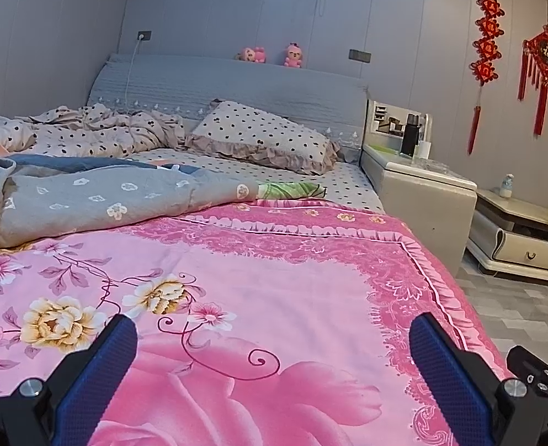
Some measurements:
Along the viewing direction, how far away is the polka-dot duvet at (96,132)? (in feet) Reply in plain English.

From where the picture was taken, the polka-dot duvet at (96,132) is about 5.1 feet away.

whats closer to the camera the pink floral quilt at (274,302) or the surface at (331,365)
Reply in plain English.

Comparing the pink floral quilt at (274,302) and the surface at (331,365), the smaller distance from the camera belongs to the surface at (331,365).

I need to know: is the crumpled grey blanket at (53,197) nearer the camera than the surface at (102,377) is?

nope

